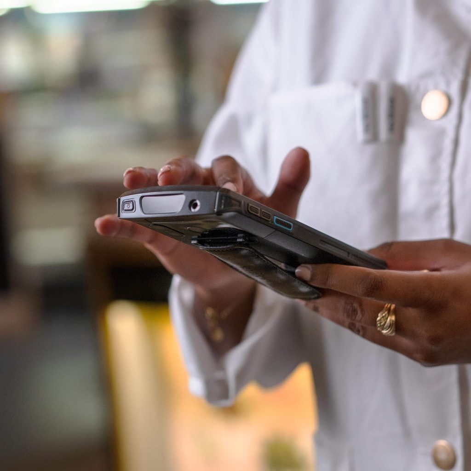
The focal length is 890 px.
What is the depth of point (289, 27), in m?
0.723
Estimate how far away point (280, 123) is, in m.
0.713
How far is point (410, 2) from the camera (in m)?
0.654
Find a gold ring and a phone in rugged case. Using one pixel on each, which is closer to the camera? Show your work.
Gold ring: at (387, 320), depth: about 54.8 cm
Phone in rugged case: at (239, 234), depth: about 49.2 cm
Comparison: 49.2 < 54.8
Closer to the camera: phone in rugged case
